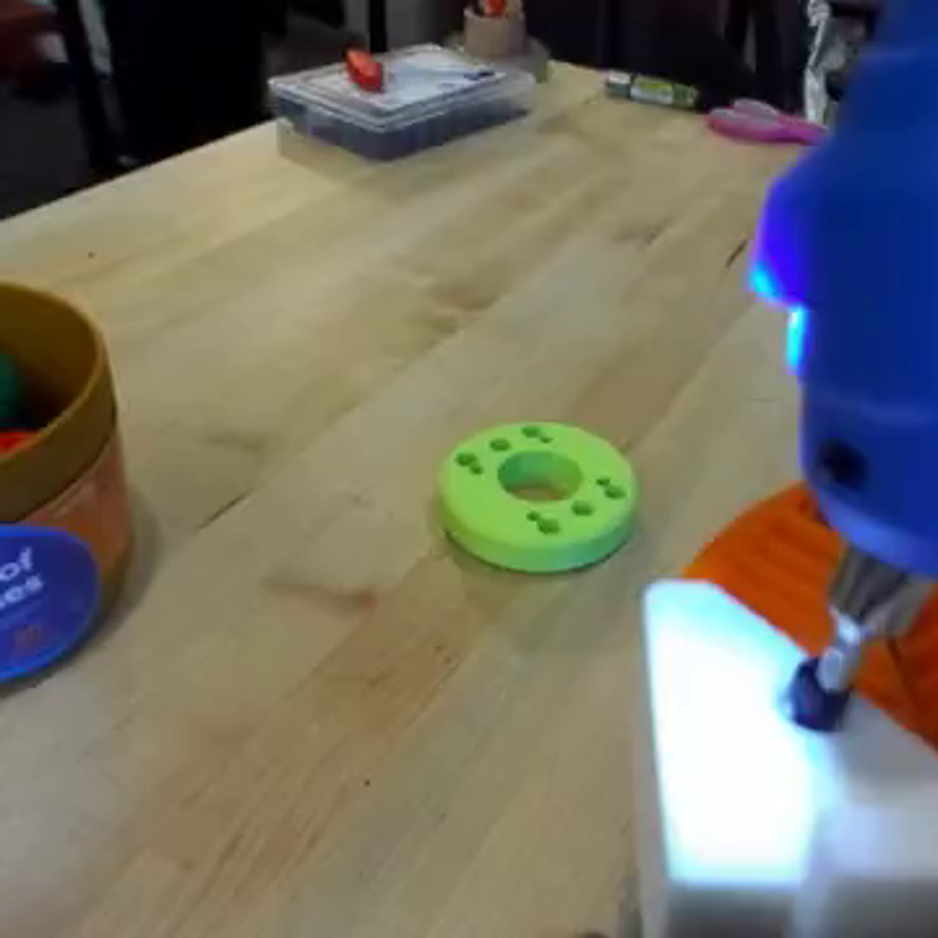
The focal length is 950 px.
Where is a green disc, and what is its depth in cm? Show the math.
Position in the image: (538, 483)
Endpoints: (441, 497), (637, 497)
Apparent size = 637 - 441 = 196 px
True size ≈ 8.5 cm
Depth = focal length * true size / apparent size = 950 * 8.5 / 196 = 41.2 cm
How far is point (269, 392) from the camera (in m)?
0.490
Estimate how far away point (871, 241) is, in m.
0.106
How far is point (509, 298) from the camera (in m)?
0.595
